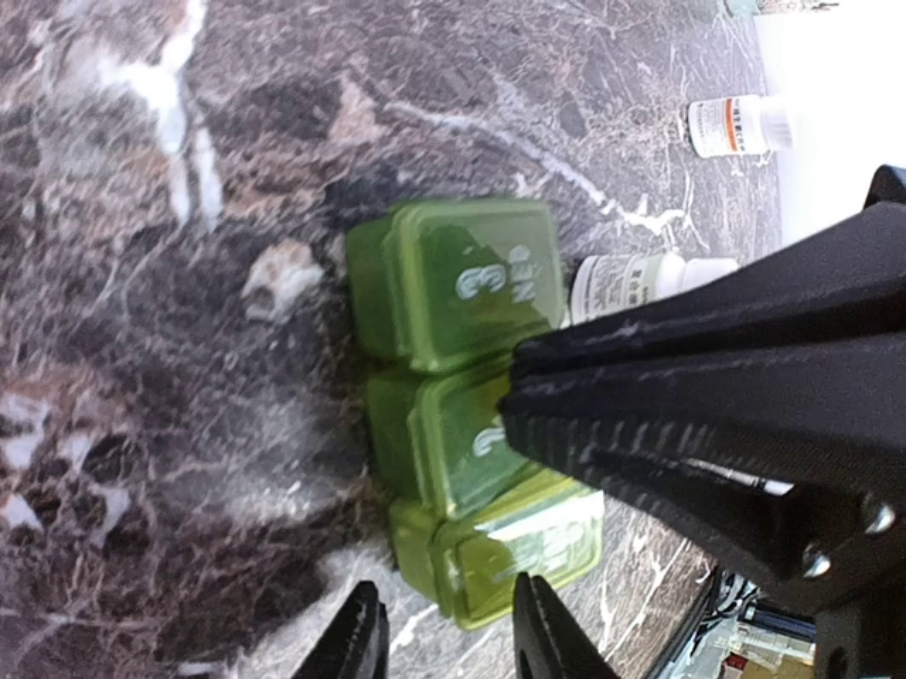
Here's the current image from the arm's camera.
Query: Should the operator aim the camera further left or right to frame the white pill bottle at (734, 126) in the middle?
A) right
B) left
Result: A)
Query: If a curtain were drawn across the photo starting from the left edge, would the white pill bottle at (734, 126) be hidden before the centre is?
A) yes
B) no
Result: B)
